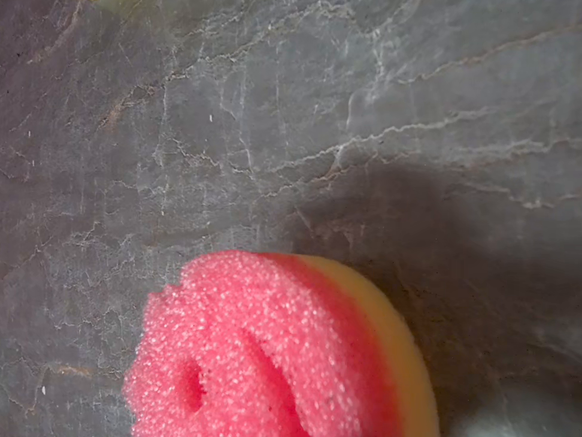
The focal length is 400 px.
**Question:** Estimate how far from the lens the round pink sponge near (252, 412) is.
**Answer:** About 10.8 centimeters

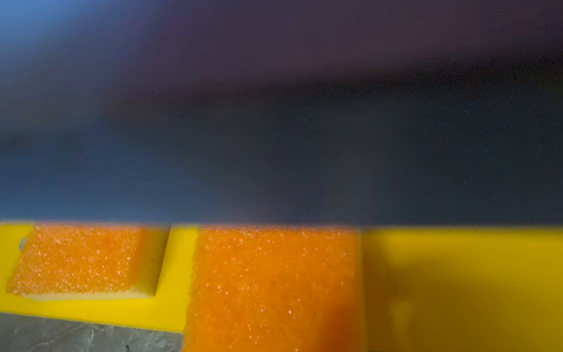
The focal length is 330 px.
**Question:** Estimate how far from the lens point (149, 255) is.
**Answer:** About 16.5 centimeters

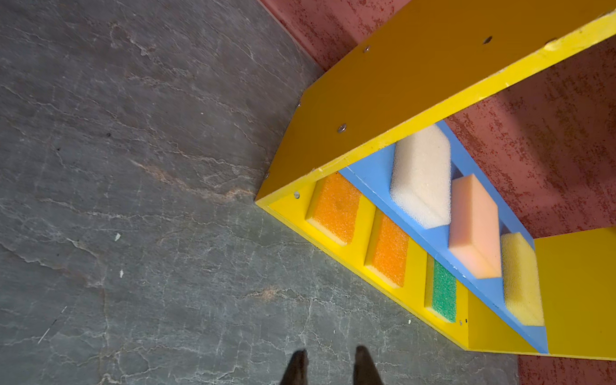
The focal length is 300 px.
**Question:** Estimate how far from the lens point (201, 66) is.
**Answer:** About 37.0 centimeters

